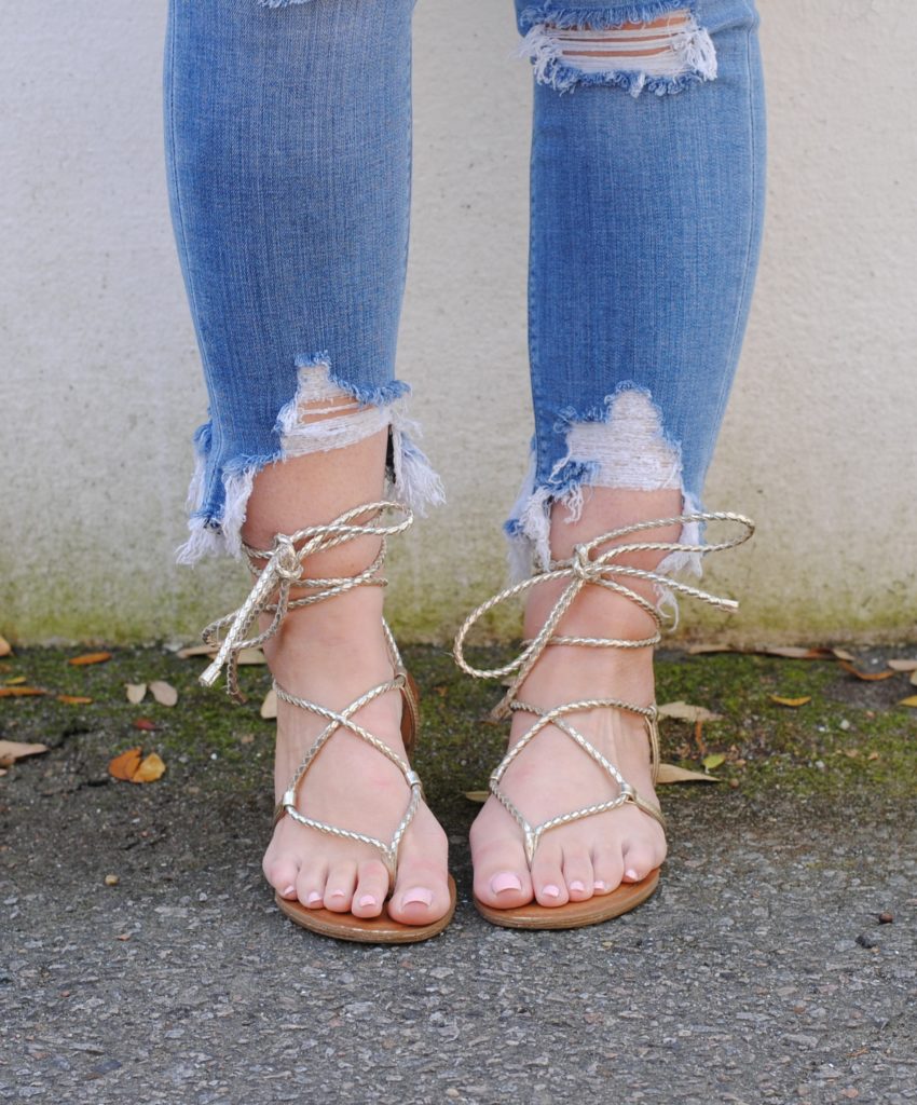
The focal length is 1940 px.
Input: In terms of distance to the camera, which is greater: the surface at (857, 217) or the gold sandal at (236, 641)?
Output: surface at (857, 217)
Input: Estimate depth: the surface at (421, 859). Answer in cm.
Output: 105.9
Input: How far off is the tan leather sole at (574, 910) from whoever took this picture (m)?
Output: 1.052
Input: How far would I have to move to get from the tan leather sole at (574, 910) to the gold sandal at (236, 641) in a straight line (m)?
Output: 0.240
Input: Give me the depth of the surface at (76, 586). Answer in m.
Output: 1.489
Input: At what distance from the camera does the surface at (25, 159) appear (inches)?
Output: 54.6
